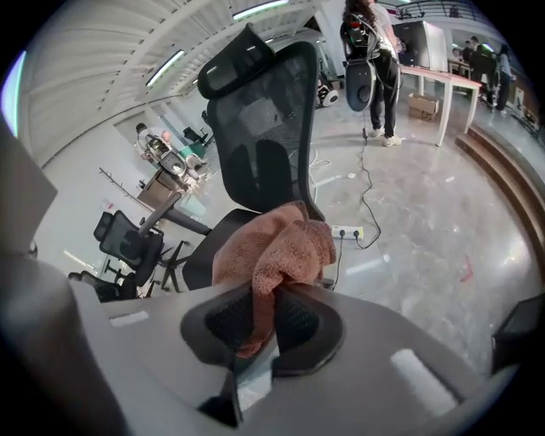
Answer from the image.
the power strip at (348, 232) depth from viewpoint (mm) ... 753
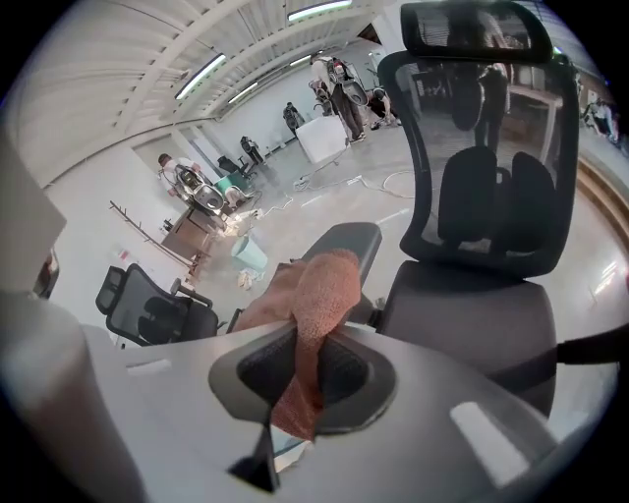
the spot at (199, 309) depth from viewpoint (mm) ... 721
